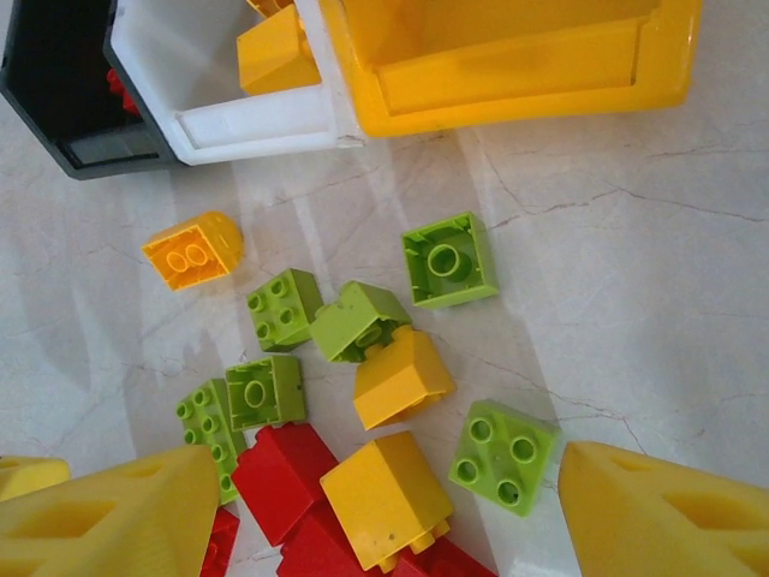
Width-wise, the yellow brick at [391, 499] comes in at 43 mm.
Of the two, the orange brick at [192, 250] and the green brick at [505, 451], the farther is the orange brick.
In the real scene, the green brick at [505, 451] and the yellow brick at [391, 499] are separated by 46 mm, point to point.
